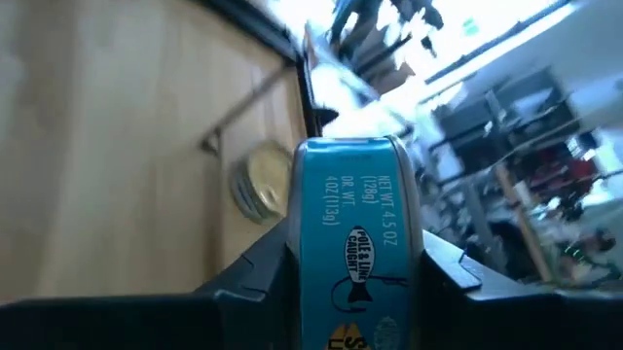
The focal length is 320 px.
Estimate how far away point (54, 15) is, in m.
0.295
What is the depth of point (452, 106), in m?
3.834
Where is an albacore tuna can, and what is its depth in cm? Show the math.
Pixel: (355, 244)
Opposite edges: (288, 243), (422, 243)
Apparent span = 422 - 288 = 134 px
Real span: about 3.4 cm
Depth = focal length * real span / apparent span = 320 * 3.4 / 134 = 8.1 cm
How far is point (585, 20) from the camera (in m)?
3.329
